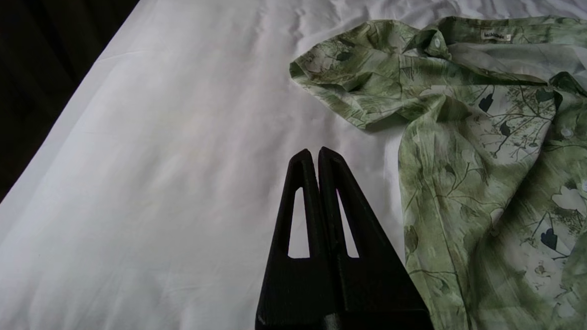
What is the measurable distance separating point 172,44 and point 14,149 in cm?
87.8

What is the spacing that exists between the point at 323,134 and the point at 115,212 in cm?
24.8

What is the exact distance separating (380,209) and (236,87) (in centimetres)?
24.2

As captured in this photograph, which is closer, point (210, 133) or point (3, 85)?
point (210, 133)

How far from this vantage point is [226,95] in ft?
1.381

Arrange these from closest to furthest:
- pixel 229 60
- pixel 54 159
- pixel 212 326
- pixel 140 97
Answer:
pixel 212 326
pixel 54 159
pixel 140 97
pixel 229 60

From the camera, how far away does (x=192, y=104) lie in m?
0.402

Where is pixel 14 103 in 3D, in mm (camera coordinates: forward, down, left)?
(983, -189, 864)

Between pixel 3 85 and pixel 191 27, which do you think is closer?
pixel 191 27

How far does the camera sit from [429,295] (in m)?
0.285

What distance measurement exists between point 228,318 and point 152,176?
0.166 meters

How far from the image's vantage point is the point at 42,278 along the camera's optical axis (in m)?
0.289

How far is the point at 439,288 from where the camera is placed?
0.942 feet

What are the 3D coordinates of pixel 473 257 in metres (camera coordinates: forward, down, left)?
(0.307, 0.088, -0.171)

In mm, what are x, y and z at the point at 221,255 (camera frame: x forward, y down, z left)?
(311, 88, 70)

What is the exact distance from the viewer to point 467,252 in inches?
11.87

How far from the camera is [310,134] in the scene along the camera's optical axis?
0.401 metres

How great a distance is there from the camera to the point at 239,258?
12.22 inches

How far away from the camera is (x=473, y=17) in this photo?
1.960 ft

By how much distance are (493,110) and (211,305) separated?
427mm

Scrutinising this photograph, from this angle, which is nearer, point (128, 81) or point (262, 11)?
point (128, 81)

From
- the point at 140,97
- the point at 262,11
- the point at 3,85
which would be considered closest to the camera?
the point at 140,97

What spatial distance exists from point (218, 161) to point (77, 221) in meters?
0.152
